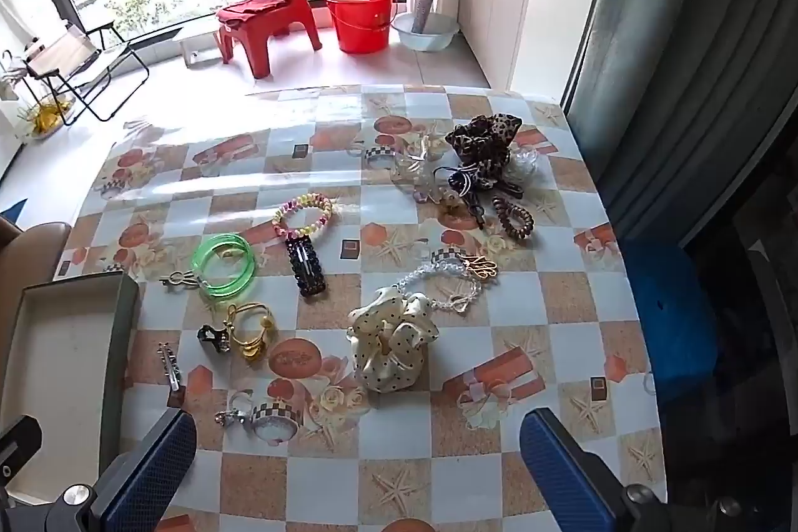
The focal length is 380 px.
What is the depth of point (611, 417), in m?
0.319
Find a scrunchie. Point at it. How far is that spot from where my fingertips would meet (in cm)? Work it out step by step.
Where the fingertips would meet: pixel (360, 409), depth ≈ 12.9 cm
Scrunchie: pixel (389, 334), depth ≈ 34.7 cm
Ahead = object depth − fingertip depth = 34.7 − 12.9 = 21.8 cm
Right of the fingertips ≈ 2.8 cm
Down from the fingertips ≈ -0.8 cm
Total distance = √(ahead² + right² + down²) = √(21.8² + 2.8² + (-0.8)²) = 22.0 cm
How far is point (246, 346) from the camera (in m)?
0.374
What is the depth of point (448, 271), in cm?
40.3
